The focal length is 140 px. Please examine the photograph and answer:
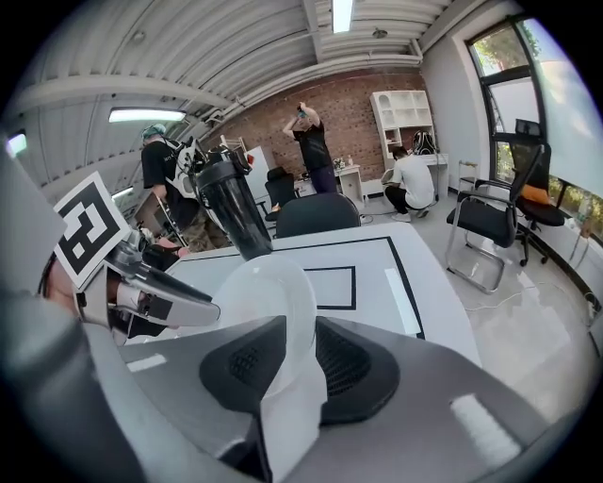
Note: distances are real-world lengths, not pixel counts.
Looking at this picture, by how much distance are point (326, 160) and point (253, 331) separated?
185.7cm

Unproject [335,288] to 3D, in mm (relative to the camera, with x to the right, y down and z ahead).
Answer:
(41, 51, 166)

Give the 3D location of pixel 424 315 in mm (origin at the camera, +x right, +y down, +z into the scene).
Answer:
(112, 64, 99)

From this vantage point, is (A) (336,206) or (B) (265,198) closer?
(A) (336,206)

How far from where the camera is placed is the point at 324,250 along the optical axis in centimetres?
23.7

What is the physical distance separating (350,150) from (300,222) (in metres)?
2.494

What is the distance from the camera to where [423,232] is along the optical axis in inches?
51.10

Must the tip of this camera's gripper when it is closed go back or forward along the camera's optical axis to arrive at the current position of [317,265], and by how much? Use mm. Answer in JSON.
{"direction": "forward", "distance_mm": 105}

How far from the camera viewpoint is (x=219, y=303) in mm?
144

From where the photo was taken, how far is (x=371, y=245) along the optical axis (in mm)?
208

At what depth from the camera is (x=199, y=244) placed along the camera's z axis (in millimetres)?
952

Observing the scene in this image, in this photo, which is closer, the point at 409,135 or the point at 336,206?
the point at 336,206

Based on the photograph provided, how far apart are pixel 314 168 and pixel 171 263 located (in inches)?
89.35

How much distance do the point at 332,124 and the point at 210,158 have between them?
2911 mm

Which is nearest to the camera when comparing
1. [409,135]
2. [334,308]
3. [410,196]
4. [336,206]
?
[334,308]

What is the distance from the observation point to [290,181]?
2.144 meters

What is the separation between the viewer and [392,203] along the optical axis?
1.646m

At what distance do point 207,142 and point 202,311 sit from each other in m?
4.021

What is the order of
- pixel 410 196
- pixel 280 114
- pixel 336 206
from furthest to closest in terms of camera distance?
1. pixel 280 114
2. pixel 410 196
3. pixel 336 206

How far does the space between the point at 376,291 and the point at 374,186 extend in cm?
300.8

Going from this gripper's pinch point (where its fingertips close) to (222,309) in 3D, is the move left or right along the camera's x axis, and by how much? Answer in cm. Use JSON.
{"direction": "left", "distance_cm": 8.3}

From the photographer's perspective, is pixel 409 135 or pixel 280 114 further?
pixel 280 114

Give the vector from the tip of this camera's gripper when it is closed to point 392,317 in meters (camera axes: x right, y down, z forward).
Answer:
(0.091, 0.014, 0.006)

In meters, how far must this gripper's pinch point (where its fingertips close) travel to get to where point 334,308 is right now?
0.057

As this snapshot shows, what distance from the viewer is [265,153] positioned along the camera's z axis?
7.048 ft

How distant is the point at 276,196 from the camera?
7.279 ft

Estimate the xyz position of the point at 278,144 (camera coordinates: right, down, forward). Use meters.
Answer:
(-0.466, -1.997, 2.441)
